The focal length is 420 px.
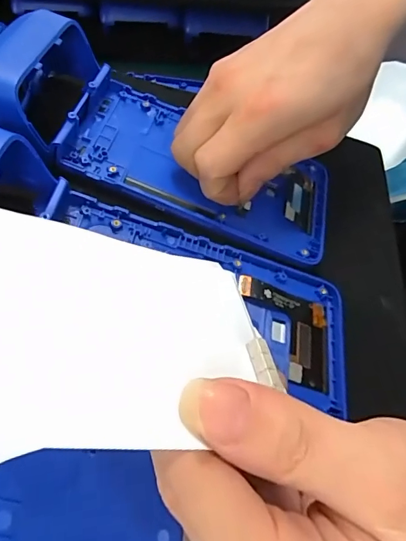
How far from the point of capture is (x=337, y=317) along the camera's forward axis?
253 millimetres

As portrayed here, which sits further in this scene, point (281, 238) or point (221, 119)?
point (281, 238)

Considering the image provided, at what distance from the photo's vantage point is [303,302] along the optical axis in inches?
9.74

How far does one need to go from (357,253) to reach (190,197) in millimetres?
111

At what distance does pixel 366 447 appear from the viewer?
0.141m

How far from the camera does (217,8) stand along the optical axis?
0.349 m

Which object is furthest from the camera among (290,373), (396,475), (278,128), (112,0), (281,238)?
(112,0)

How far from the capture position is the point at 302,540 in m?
0.134

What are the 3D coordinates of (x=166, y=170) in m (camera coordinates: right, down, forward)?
(-0.023, -0.063, 0.253)

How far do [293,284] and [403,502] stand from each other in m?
0.126

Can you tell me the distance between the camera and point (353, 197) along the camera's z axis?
0.311m

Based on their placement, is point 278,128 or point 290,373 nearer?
point 278,128

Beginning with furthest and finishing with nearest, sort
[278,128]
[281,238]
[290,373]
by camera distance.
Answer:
[281,238], [290,373], [278,128]

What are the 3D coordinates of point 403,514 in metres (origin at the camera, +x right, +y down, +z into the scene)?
(0.050, 0.059, 0.136)

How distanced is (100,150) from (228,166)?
80 millimetres

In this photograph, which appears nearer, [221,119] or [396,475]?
[396,475]

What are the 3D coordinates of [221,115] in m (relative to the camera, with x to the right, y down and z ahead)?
(0.010, -0.082, 0.213)

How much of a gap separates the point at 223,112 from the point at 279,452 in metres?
0.151

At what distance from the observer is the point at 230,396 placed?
0.462 feet

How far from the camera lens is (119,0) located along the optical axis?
0.336m

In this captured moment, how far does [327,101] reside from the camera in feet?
0.677

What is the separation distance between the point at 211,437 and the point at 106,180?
0.148 metres

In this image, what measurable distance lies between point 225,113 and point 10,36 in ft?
0.439
